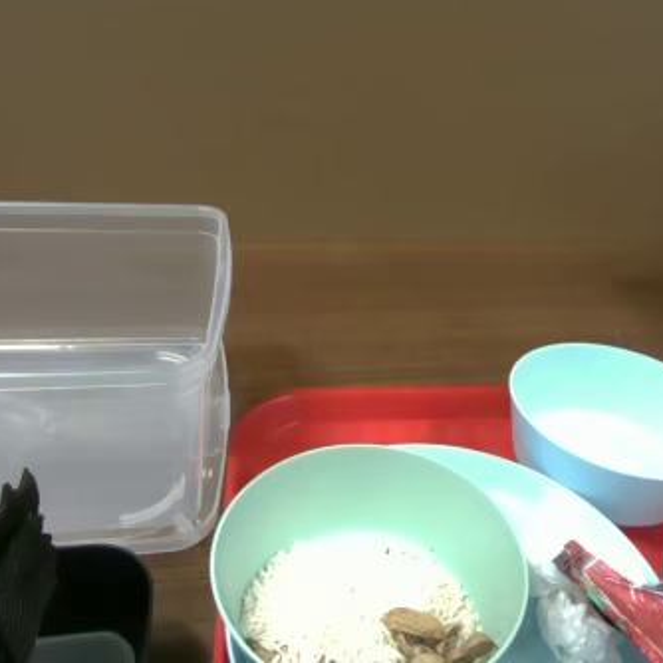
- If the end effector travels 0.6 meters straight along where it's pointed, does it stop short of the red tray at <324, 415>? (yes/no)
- No.
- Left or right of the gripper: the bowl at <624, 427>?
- That's right.
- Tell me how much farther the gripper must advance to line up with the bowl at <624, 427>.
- 25.2 centimeters.
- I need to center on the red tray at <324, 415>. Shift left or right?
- Left, that's it.
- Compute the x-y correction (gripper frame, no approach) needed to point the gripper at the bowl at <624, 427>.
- The alignment correction needed for the bowl at <624, 427> in gripper coordinates is 16.4 centimeters to the right and 16.8 centimeters down.
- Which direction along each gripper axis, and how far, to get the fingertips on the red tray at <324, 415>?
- It's 2.0 centimeters to the left, 15.6 centimeters down and 24.7 centimeters forward.
